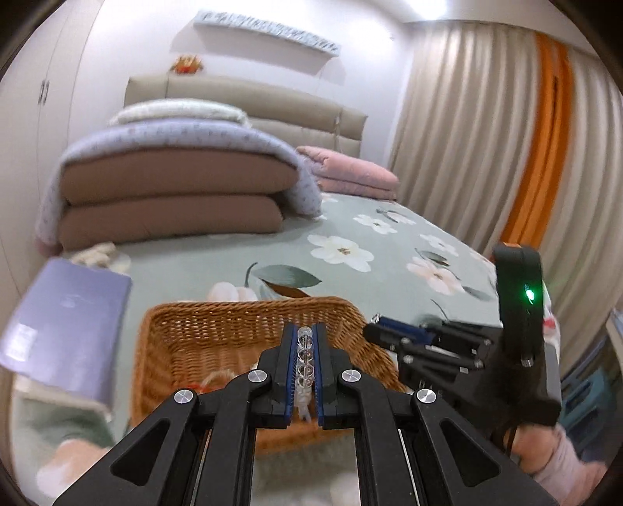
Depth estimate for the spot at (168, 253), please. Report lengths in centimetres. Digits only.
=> 47.1
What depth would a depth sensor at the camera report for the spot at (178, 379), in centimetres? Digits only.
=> 23.4
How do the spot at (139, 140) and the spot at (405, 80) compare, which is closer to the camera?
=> spot at (139, 140)
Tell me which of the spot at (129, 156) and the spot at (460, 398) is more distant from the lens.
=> spot at (129, 156)
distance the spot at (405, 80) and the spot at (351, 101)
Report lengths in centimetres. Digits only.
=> 77.0
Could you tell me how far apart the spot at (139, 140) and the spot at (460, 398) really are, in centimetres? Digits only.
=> 63.0
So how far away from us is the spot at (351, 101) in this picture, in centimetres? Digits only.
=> 178.4
